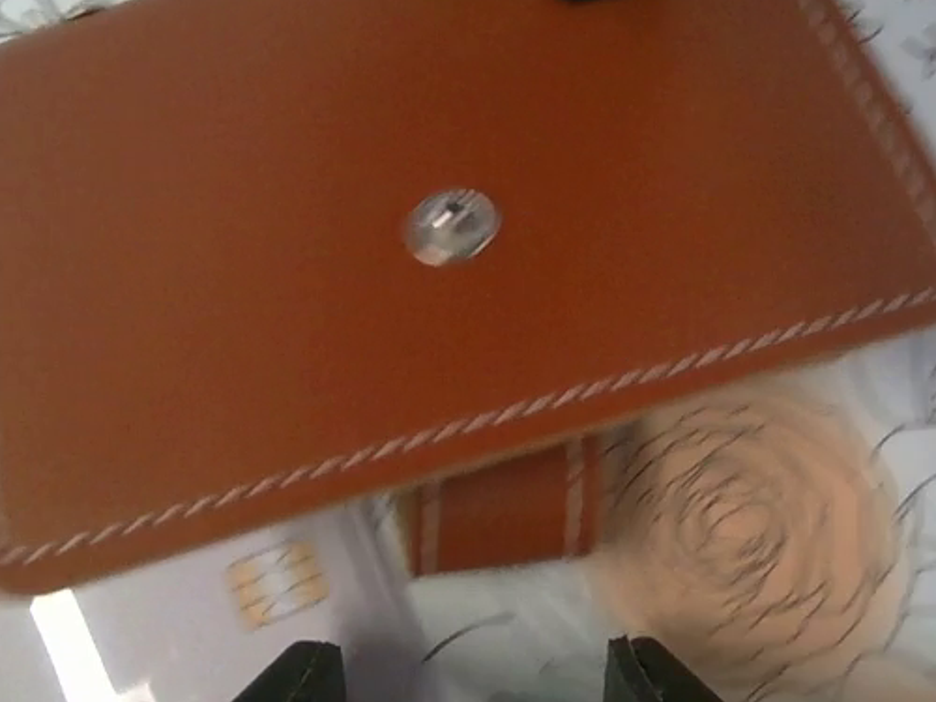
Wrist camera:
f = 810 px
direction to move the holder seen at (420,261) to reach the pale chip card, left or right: left
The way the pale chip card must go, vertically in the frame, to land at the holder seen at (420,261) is up.
